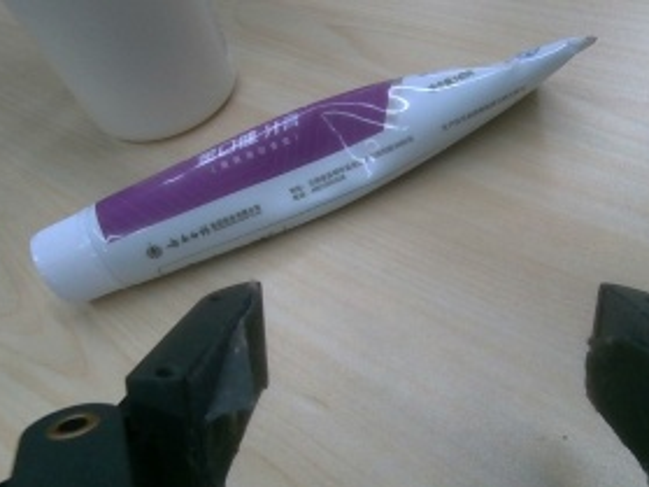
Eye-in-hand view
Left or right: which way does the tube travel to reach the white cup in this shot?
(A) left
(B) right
(A)
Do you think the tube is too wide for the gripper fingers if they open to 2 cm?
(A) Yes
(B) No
(A)
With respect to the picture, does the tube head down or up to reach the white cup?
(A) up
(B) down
(A)
